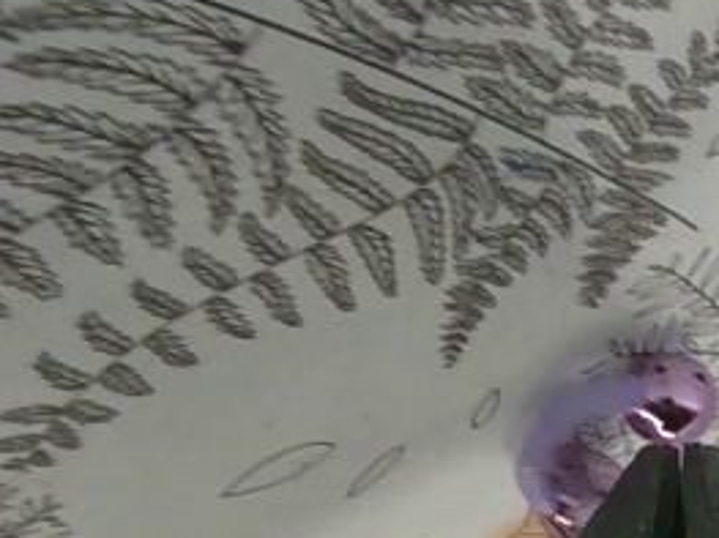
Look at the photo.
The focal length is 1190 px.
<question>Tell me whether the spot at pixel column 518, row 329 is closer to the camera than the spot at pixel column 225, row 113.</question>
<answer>no</answer>
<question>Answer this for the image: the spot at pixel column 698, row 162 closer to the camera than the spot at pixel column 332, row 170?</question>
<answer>no</answer>
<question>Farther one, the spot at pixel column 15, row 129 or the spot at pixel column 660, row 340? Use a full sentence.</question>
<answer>Between the spot at pixel column 15, row 129 and the spot at pixel column 660, row 340, the greater distance from the camera belongs to the spot at pixel column 660, row 340.</answer>
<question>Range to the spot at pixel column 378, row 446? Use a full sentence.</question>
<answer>Along the camera's viewing axis, the spot at pixel column 378, row 446 is 143 millimetres out.</answer>
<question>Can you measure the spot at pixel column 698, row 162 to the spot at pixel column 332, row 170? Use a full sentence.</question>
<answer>The distance of the spot at pixel column 698, row 162 from the spot at pixel column 332, row 170 is about 46 millimetres.</answer>
